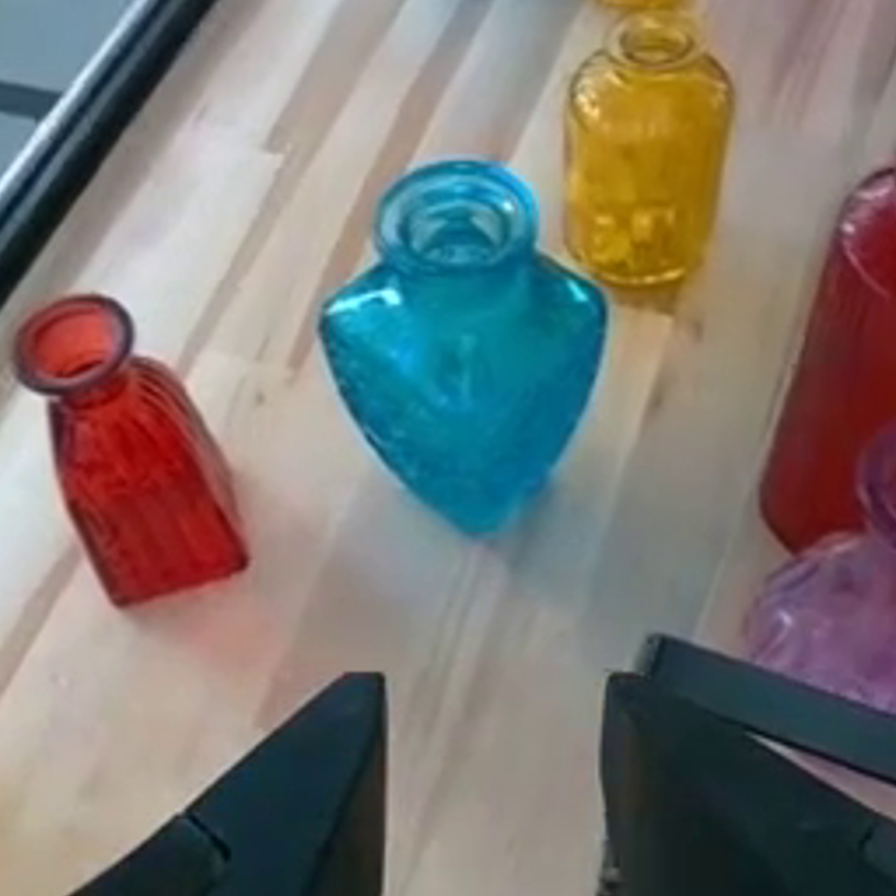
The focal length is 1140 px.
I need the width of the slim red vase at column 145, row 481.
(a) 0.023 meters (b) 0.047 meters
(b)
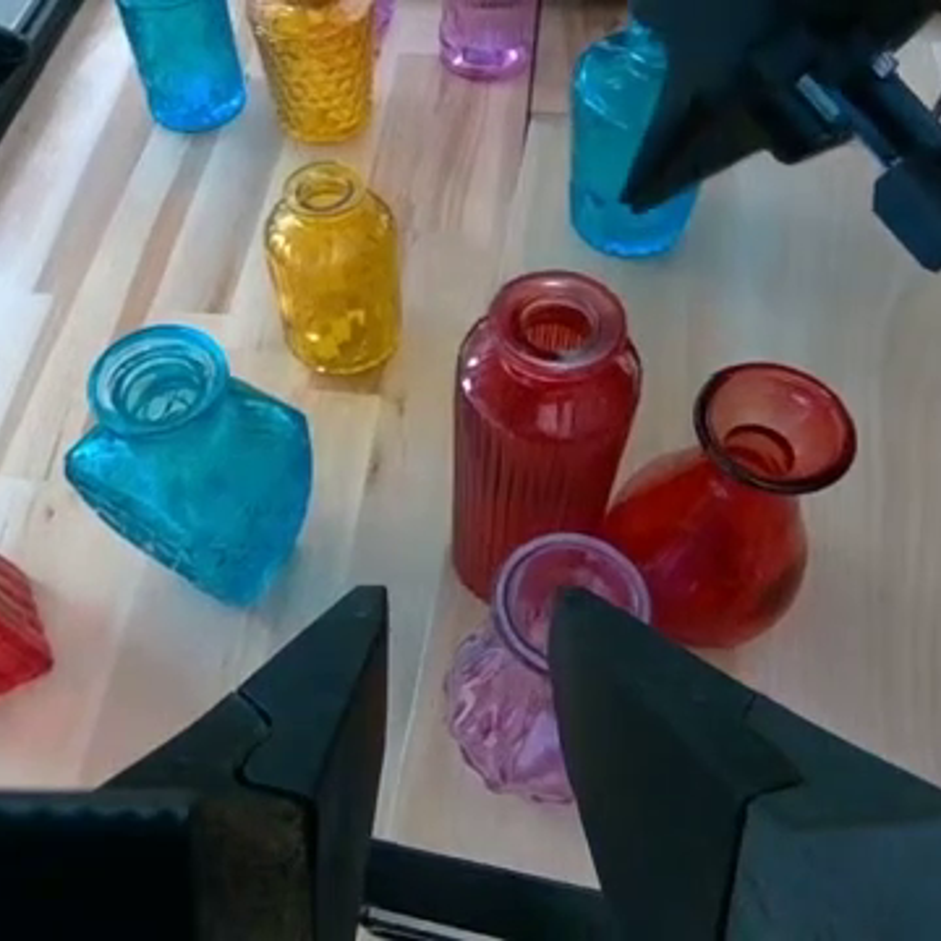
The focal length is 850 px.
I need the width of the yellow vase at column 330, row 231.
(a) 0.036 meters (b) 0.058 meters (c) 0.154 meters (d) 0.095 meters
(b)
